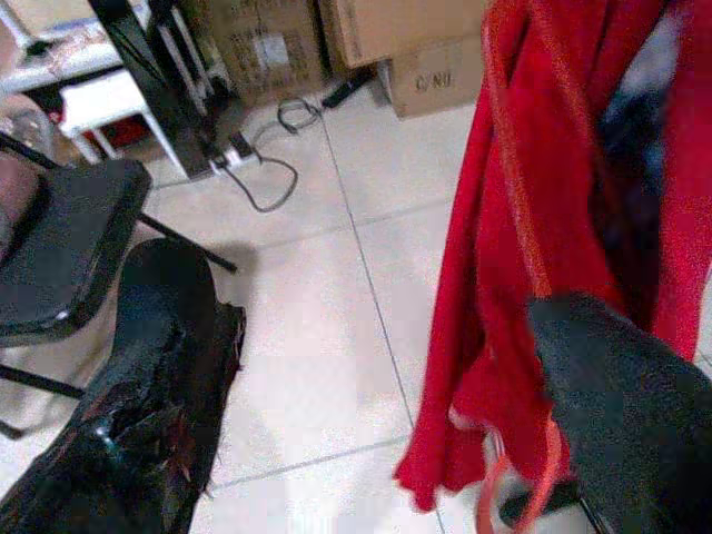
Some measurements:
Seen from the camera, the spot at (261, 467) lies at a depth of 34 inches.
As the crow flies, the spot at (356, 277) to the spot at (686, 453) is 40 inches.
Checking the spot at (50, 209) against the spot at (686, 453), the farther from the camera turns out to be the spot at (50, 209).
